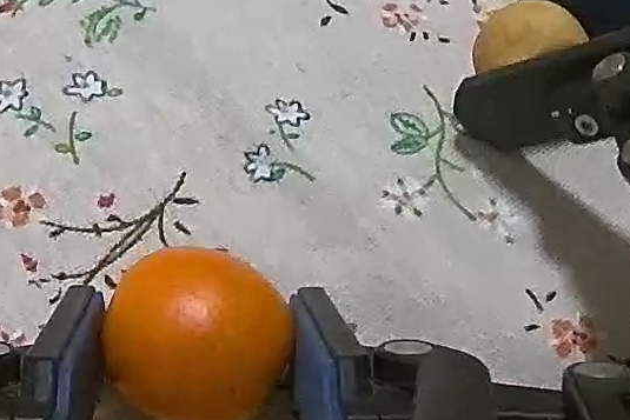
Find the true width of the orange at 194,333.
1.2 inches
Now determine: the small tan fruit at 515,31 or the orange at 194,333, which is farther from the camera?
The small tan fruit
